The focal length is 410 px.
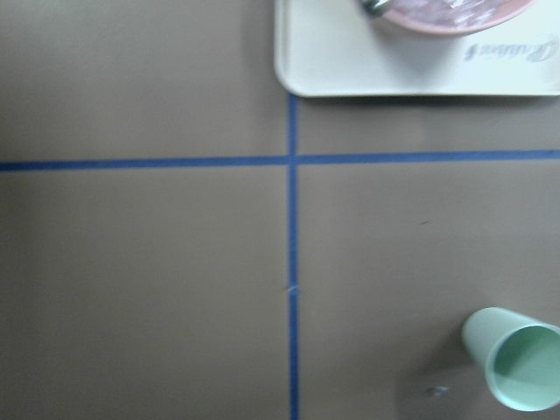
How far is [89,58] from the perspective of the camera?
1.383 ft

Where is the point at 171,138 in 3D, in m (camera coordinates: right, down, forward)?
(-0.113, -0.077, 0.424)

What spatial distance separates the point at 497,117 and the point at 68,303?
0.49 metres

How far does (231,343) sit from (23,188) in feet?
0.91

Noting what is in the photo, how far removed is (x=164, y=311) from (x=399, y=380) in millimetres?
261

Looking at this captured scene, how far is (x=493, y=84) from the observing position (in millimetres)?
404

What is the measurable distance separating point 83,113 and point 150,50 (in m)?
0.10

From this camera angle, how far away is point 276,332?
0.43 meters

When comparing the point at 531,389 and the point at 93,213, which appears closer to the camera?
the point at 531,389

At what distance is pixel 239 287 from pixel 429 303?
20.0 cm

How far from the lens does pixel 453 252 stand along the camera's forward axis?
422mm

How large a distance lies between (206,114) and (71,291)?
0.24 metres

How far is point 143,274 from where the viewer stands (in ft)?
1.43

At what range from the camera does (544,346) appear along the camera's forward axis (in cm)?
38.1

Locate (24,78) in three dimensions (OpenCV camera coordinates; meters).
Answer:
(-0.269, -0.141, 0.426)

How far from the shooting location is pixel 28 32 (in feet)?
1.38

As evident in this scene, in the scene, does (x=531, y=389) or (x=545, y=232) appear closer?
(x=531, y=389)

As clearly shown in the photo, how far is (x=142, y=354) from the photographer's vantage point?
0.44 meters

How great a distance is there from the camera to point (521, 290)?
422 millimetres

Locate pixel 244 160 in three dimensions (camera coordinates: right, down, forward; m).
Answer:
(-0.037, -0.054, 0.423)
